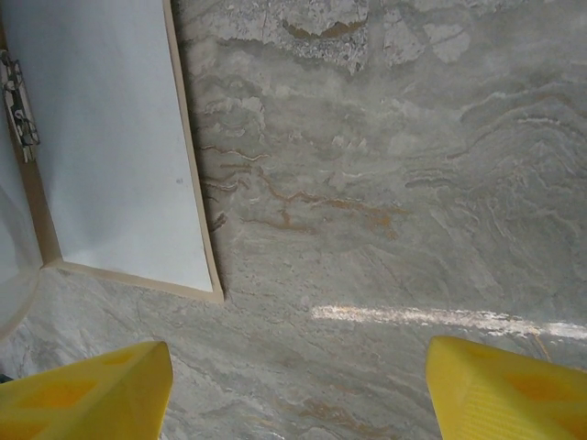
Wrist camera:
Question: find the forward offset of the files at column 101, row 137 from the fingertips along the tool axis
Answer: 0.189 m

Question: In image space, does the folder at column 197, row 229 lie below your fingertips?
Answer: no

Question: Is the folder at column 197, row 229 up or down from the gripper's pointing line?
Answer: down

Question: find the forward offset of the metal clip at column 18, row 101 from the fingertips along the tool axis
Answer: 0.249 m

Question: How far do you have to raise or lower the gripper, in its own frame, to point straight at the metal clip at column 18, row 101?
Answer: up by 0.035 m

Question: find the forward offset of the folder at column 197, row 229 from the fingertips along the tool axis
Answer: 0.128 m

